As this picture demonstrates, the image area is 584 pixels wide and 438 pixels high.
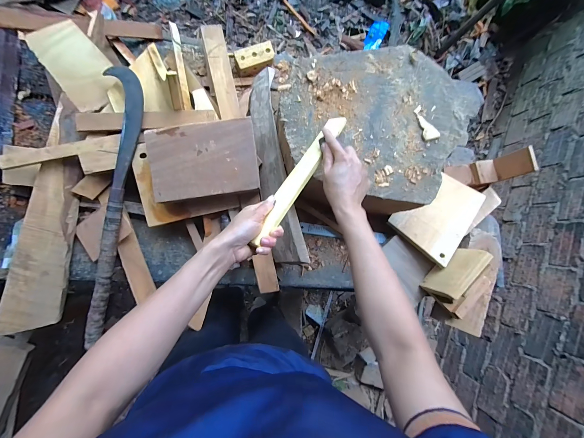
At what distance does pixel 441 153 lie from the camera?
0.562m

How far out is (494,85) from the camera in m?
1.480

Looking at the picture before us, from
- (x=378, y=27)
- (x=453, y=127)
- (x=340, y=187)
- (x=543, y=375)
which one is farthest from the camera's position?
(x=378, y=27)

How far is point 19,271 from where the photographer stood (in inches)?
22.65

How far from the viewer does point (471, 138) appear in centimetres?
149.8

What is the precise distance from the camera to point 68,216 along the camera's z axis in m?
0.594

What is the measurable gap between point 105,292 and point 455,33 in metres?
1.834

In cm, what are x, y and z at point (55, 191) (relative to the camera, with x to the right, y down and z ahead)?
(-54.3, -6.3, 58.0)

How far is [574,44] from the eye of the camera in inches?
46.93

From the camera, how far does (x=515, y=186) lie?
1254 millimetres

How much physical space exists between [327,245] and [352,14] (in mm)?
1366

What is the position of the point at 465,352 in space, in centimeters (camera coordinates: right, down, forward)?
(82.9, 63.5, 120.5)

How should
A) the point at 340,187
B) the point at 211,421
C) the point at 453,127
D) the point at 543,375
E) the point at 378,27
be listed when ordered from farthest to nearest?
the point at 378,27 > the point at 543,375 > the point at 453,127 > the point at 340,187 > the point at 211,421

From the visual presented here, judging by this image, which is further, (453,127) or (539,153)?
(539,153)

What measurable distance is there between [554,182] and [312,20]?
4.535ft

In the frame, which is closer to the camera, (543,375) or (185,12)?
(543,375)

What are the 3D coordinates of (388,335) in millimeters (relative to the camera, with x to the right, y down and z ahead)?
(121, 145, 314)

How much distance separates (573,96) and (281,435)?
5.625 ft

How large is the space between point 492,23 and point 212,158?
5.957 feet

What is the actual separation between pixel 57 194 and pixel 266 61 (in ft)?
2.002

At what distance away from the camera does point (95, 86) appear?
1.953 ft

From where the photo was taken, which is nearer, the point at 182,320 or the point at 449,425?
the point at 449,425

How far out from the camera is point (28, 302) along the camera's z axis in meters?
0.581
